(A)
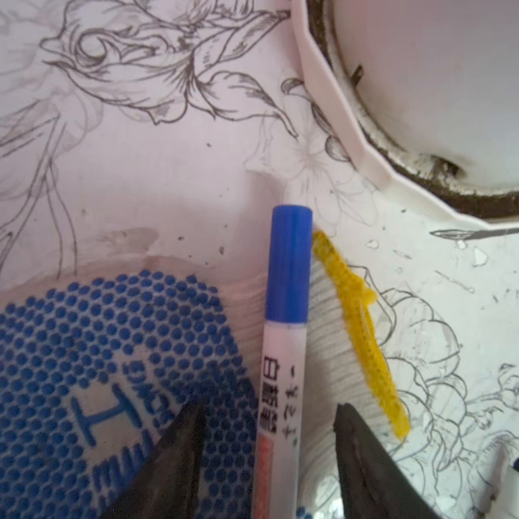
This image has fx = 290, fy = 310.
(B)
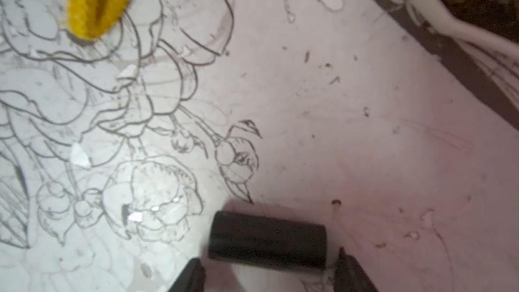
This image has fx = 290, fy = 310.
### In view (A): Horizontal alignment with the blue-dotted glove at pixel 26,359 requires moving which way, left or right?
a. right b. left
b.

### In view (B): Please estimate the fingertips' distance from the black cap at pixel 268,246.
0.5 inches

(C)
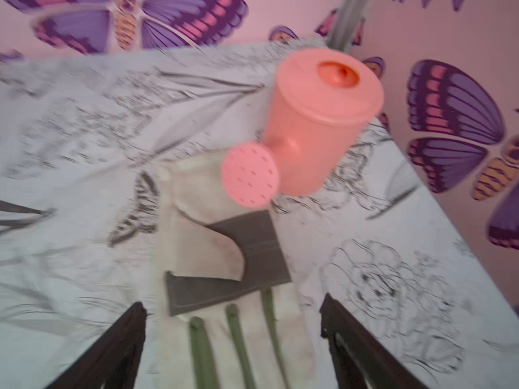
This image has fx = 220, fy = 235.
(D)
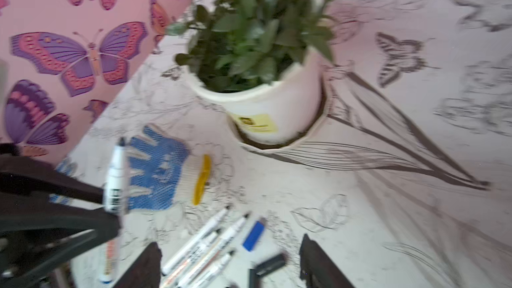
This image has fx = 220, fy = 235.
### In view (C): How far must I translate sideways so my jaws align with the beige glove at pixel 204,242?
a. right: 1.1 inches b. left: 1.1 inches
b.

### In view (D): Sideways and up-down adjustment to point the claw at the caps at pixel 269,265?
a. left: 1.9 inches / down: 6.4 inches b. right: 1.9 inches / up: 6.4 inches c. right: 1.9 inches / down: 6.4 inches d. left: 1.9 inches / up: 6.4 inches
c.

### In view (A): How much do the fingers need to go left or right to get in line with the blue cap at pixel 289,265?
right: 0.3 inches

